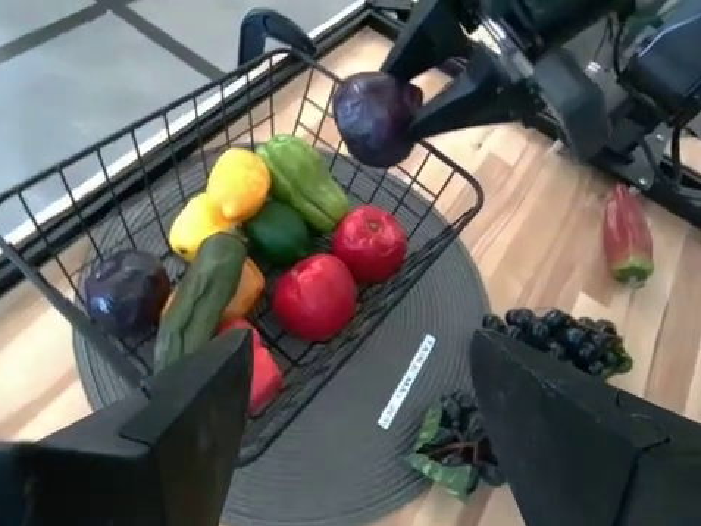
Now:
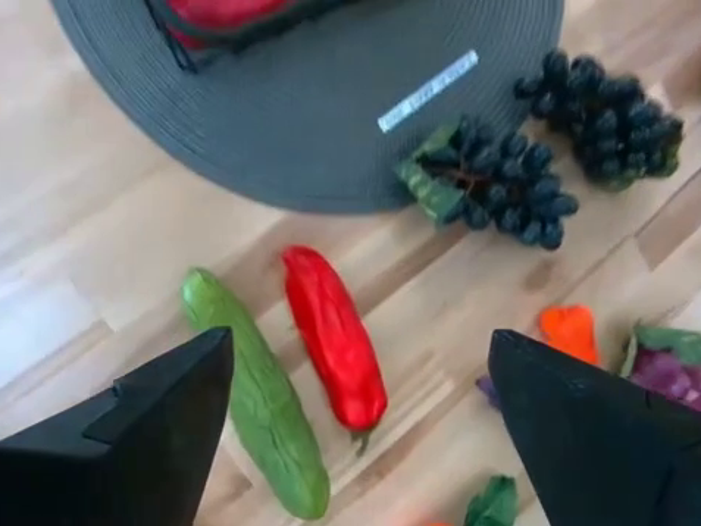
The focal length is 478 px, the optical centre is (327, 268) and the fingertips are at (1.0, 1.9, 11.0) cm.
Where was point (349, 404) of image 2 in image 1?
out of view
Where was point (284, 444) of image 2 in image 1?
out of view
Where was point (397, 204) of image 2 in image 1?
[421, 487]
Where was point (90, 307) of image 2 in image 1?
out of view
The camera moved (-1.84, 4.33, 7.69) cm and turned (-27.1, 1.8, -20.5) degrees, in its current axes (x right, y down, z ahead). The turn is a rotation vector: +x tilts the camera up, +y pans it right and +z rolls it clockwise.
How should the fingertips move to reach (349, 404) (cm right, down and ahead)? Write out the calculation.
Match in image 1: out of view, so can't triangulate
Depth by eye ≈ 29.5 cm
Right of the camera = (x - centre x) * depth / focal length = (349 - 327) * 29.5 / 478 = 1.4 cm
Down from the camera = (y - centre y) * depth / focal length = (404 - 268) * 29.5 / 478 = 8.4 cm
Offset = (right, down, depth) - fingertips = (1.4, 8.4, 29.5) - (1.0, 1.9, 11.0) = (0.4, 6.5, 18.5) cm
Between the fingers? no
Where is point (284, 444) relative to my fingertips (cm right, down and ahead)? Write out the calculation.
Match in image 1: out of view, so can't triangulate
Depth by eye ≈ 27.7 cm
Right of the camera = (x - centre x) * depth / focal length = (284 - 327) * 27.7 / 478 = -2.5 cm
Down from the camera = (y - centre y) * depth / focal length = (444 - 268) * 27.7 / 478 = 10.2 cm
Offset = (right, down, depth) - fingertips = (-2.5, 10.2, 27.7) - (1.0, 1.9, 11.0) = (-3.5, 8.3, 16.7) cm
Between the fingers? no
